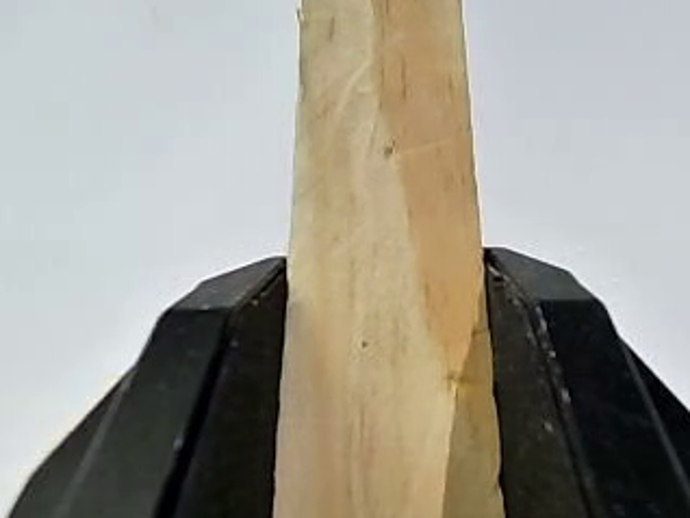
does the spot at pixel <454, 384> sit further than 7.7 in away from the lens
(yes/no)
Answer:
no
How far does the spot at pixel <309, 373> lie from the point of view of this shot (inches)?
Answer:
~3.7 in
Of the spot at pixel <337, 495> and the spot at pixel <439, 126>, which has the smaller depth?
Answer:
the spot at pixel <337, 495>
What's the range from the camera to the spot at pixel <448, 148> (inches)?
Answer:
~4.2 in
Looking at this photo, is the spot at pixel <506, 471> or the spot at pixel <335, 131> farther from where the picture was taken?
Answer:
the spot at pixel <335, 131>
